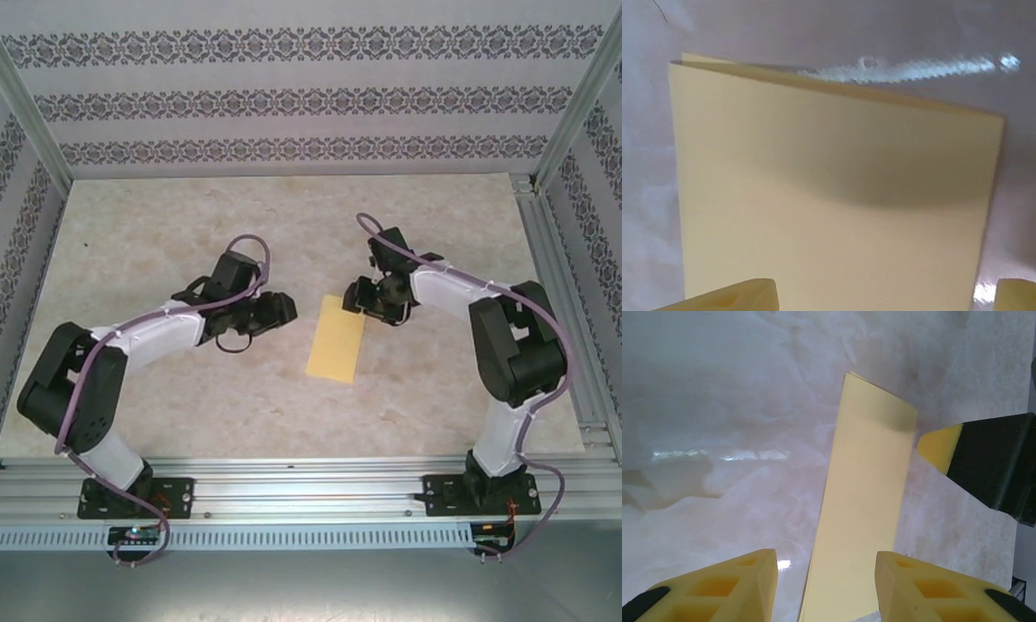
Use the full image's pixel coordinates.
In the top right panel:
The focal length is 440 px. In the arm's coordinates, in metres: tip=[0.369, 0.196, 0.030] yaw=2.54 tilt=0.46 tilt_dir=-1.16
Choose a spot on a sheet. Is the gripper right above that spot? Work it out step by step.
Sheet: pixel (839, 217)
Spot straight below the gripper: (915, 258)
Error right in the image ≈ -0.021 m
Error up in the image ≈ 0.008 m
Image right, in the arm's axes = (cos(yaw), sin(yaw)) = (cos(2.54), sin(2.54)) = (-0.824, 0.566)
Image up, in the arm's axes = (-sin(yaw), cos(yaw)) = (-0.566, -0.824)
Move = error right · image right + error up · image up = -0.021 · (-0.824, 0.566) + 0.008 · (-0.566, -0.824) = (0.013, -0.018) m
Goal = tip + move = (0.369, 0.196) + (0.013, -0.018) = (0.382, 0.178) m
Distance to move = √(0.013² + (-0.018)²) = 0.022 m
Lined up (within 0.02 m)? 0.022 ≥ 0.02, so no
